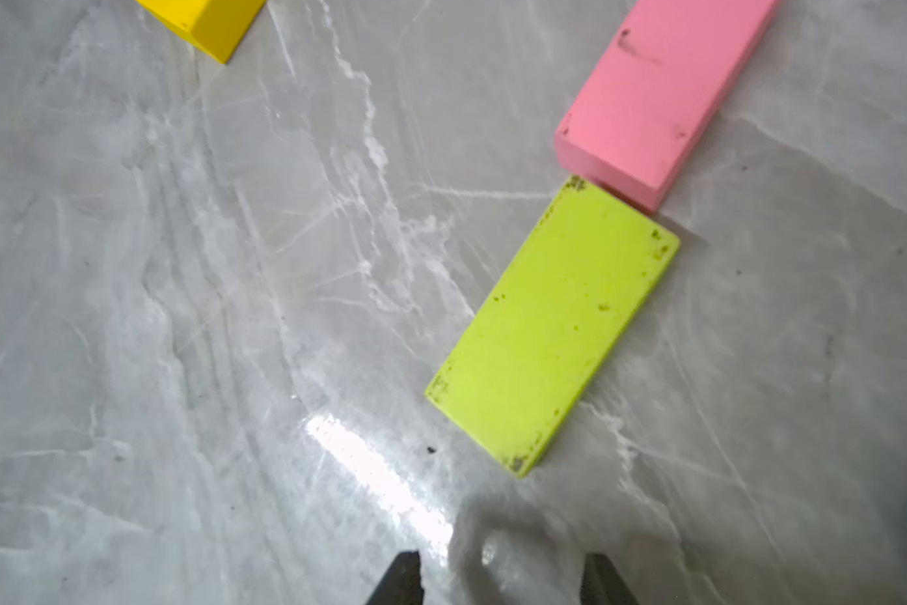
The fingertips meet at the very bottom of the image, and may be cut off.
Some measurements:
(1) Align with the green block near x=554, y=325: left or right?
Solution: right
(2) Before grasping the pink block near x=676, y=69, should you move the gripper right?
Solution: yes
(3) The pink block near x=676, y=69: how far in front of the fingers, along the direction the hand points (inches)? Number only.
Solution: 2.1
